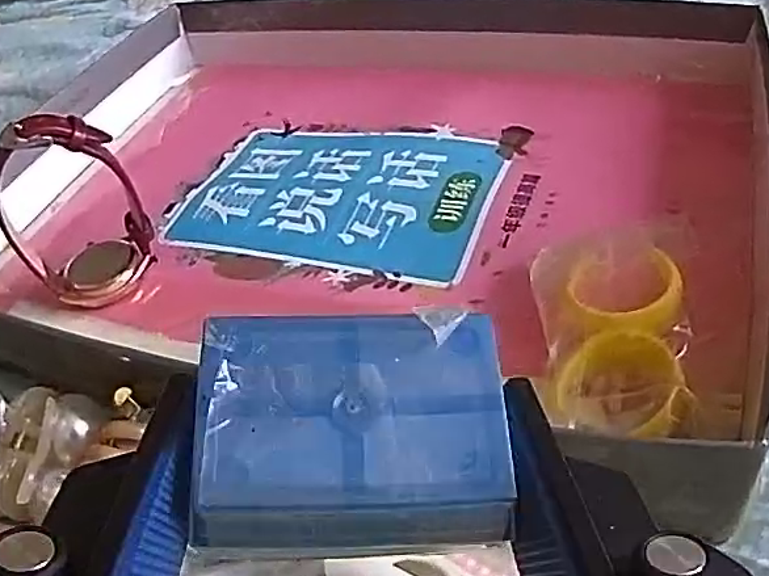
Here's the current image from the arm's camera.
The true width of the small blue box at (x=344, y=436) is 4 cm.
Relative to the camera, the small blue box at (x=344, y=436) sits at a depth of 10 cm.
